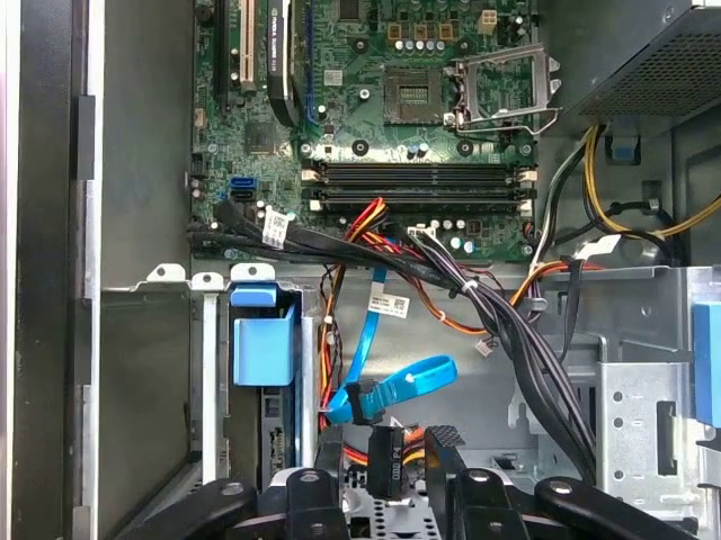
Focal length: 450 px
Q: Kindly provide the distance between the motherboard at (372, 125) and the small dark plug at (384, 459). Answer in a sentence.
A: The segment joining the motherboard at (372, 125) and the small dark plug at (384, 459) has a length of 9.3 inches.
Q: How far away from the viewer does the spot at (251, 306) sit? Answer in a sentence.
A: The distance from the camera to the spot at (251, 306) is 7.0 inches.
Q: Compare the depth of the small dark plug at (384, 459) and the spot at (570, 401). Which is farther? Answer in a sentence.
A: Comparing the spot at (570, 401) and the small dark plug at (384, 459), the more distant object is the spot at (570, 401).
Q: Which is closer to where the photo was taken from, the spot at (544, 108) or the spot at (568, 331)? Answer in a sentence.
A: From the camera's viewpoint, the closer of the spot at (544, 108) and the spot at (568, 331) is the spot at (568, 331).
Q: Roughly how far is the spot at (570, 401) from the spot at (544, 108) in the actual scene? Answer in a sentence.
A: Taking depth into account, the spot at (570, 401) and the spot at (544, 108) are 7.5 inches apart.
Q: what depth is the motherboard at (372, 125) at
Answer in a sentence.
A: The distance between the camera and the motherboard at (372, 125) comes out to 12.6 inches.
